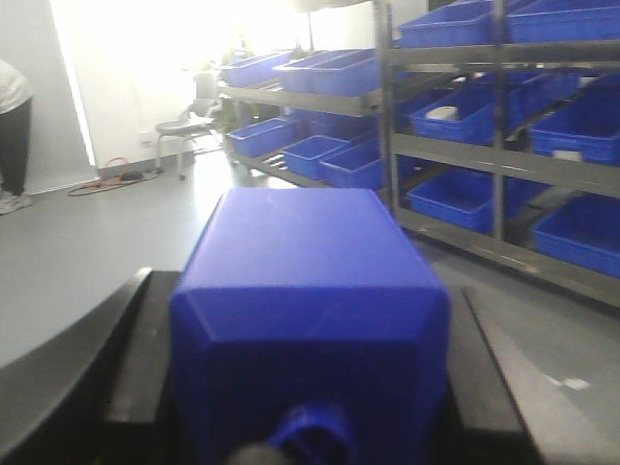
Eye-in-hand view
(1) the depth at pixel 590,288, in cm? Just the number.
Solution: 187.1
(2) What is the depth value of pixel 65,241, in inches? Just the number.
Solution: 124.1
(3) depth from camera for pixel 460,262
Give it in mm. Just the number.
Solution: 2392
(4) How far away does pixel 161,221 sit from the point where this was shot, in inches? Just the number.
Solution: 132.0
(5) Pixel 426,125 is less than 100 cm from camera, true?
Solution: No.
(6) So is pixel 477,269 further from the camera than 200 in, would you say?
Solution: No.
